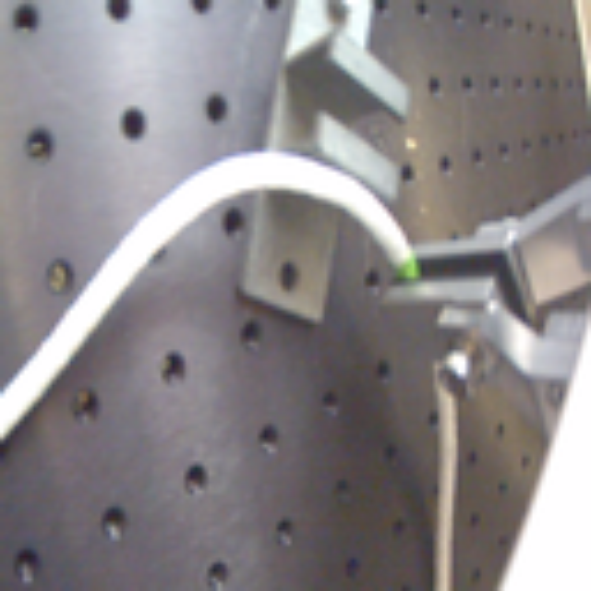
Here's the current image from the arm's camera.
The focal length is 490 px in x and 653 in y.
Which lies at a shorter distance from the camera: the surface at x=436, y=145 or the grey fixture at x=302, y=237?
the grey fixture at x=302, y=237
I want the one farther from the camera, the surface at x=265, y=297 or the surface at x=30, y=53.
the surface at x=265, y=297
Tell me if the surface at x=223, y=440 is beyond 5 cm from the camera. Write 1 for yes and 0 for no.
1
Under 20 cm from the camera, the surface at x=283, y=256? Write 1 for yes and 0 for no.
1
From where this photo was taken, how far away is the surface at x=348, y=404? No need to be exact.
approximately 16 cm
